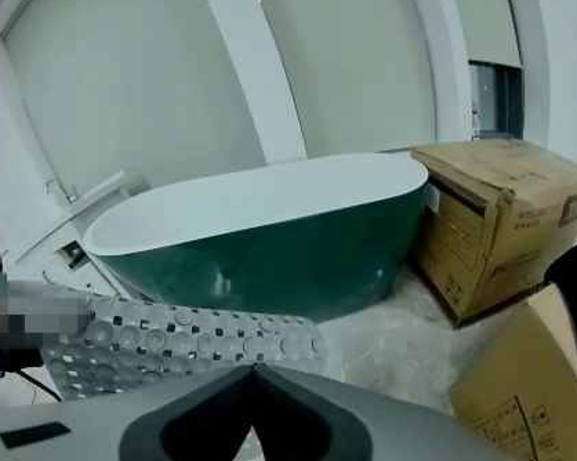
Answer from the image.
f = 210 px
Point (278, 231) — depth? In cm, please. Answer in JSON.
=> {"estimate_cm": 49}
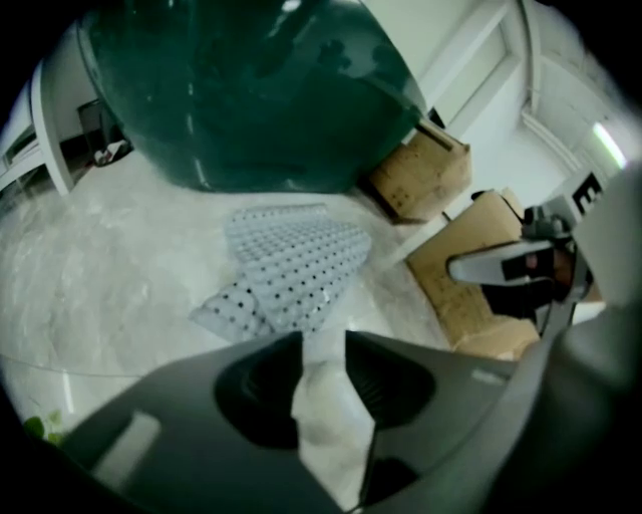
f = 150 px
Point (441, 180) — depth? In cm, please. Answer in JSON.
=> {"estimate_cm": 53}
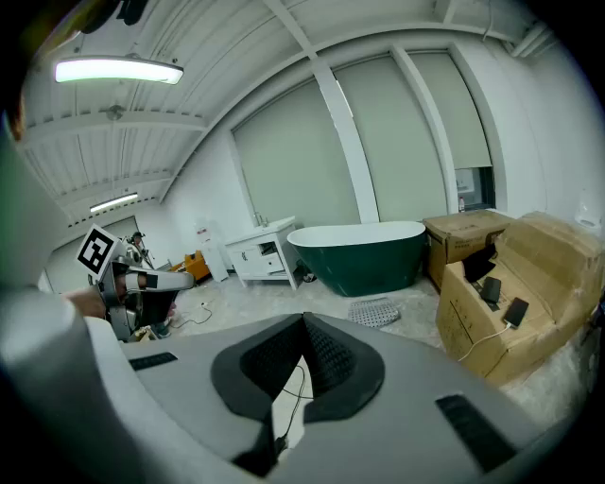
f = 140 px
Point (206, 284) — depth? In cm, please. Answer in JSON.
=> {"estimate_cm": 260}
